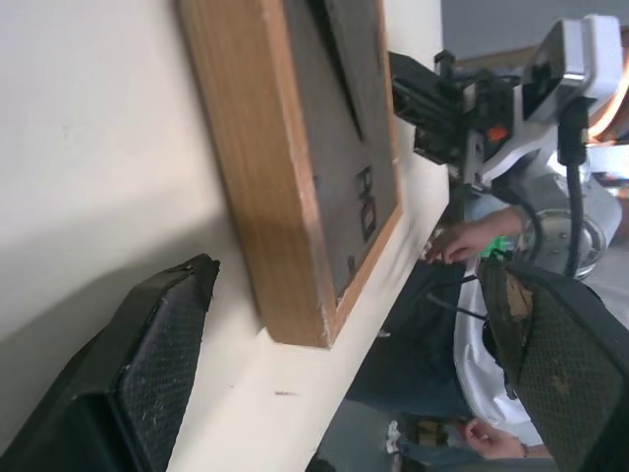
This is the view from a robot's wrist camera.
The distance from the camera to the spot at (301, 81) is 9 cm.
Going straight from the spot at (59, 147) to the spot at (239, 273) covers 6 cm.
Straight-line distance, the spot at (613, 67) to the spot at (510, 308): 16 cm.
Of the spot at (239, 273) and the spot at (118, 255), the one in front from the camera's view is the spot at (118, 255).
